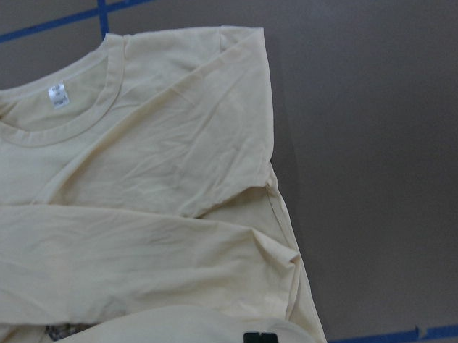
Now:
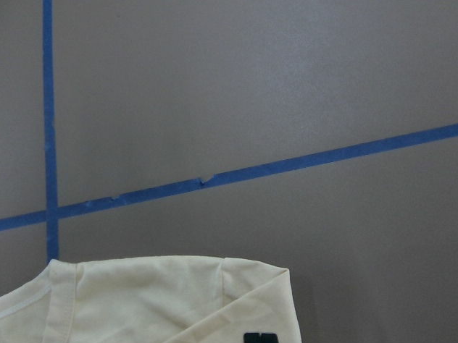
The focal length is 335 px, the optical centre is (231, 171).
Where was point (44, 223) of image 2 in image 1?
[97, 16]
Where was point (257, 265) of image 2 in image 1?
[242, 29]
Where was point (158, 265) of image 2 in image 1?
[177, 34]
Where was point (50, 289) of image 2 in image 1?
[106, 54]
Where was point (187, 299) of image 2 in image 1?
[196, 52]
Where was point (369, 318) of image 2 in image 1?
[316, 57]
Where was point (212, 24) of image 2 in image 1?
out of view
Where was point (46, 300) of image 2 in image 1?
[105, 62]
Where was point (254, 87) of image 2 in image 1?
out of view
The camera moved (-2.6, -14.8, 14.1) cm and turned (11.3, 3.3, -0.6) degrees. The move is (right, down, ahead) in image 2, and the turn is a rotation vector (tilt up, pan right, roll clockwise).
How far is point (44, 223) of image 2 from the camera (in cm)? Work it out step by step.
Same point in image 1: (97, 16)
Lens distortion: small
With the camera's turn undone = (97, 16) rotated by (-11.3, -3.3, 0.6) degrees = (85, 86)
Shift in y = 86 − 223 = -137 px
Pixels from centre = 86 − 171 = -85 px
Depth = (focal length × move down − pixels from centre × move ahead) / shift = (335 × (-14.8) − (-85) × 14.1) / (-137) = (-4958 − (-1198.5)) / (-137) = -3759.5 / (-137) = 27.4 cm
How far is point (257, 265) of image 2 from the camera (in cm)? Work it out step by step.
Same point in image 1: (242, 29)
Lens distortion: small
With the camera's turn undone = (242, 29) rotated by (-11.3, -3.3, 0.6) degrees = (224, 102)
Shift in y = 102 − 265 = -163 px
Pixels from centre = 102 − 171 = -69 px
Depth = (focal length × move down − pixels from centre × move ahead) / shift = (335 × (-14.8) − (-69) × 14.1) / (-163) = (-4958 − (-972.9)) / (-163) = -3985.1 / (-163) = 24.4 cm
